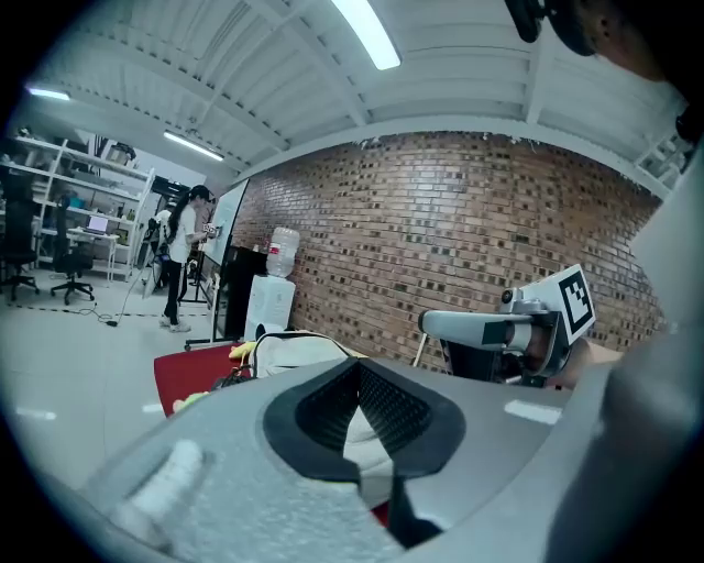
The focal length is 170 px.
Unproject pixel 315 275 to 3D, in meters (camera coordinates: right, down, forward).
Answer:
(-0.368, -0.021, 1.529)

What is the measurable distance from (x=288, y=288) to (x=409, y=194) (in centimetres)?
128.2

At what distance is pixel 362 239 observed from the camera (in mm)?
1335

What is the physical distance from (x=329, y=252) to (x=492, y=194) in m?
1.366

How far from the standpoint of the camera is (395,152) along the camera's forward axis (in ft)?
4.166

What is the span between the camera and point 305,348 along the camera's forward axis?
1.567 feet

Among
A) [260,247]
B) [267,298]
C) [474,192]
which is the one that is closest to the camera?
[474,192]

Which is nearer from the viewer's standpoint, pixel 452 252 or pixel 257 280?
pixel 452 252

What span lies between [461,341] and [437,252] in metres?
1.064

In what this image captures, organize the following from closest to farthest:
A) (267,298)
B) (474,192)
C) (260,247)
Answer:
(474,192), (267,298), (260,247)

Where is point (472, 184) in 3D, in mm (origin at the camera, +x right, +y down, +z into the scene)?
(846, -673, 955)

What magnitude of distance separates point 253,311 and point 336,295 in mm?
757

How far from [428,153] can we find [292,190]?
1591mm

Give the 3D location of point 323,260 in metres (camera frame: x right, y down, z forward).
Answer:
(-0.279, -0.162, 1.499)

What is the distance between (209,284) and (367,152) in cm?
283.3

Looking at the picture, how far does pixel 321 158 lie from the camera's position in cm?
171.3

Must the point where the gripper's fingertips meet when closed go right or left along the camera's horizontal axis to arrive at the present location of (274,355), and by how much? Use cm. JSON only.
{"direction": "left", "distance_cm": 21.6}

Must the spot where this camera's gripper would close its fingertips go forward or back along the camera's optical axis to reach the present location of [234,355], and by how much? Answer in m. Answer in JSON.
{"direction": "forward", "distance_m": 0.261}

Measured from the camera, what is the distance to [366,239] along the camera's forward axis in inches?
51.83

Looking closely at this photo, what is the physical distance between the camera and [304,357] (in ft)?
1.421

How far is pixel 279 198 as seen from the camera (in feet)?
6.549

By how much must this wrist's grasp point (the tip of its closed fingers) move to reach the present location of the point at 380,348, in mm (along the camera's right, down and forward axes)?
(181, 470, 1062)

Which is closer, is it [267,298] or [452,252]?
[452,252]

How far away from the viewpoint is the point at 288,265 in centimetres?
145.2

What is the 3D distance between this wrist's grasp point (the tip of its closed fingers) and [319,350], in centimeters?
43.7

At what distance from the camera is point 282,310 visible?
1394mm

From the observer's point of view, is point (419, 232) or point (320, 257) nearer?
point (419, 232)
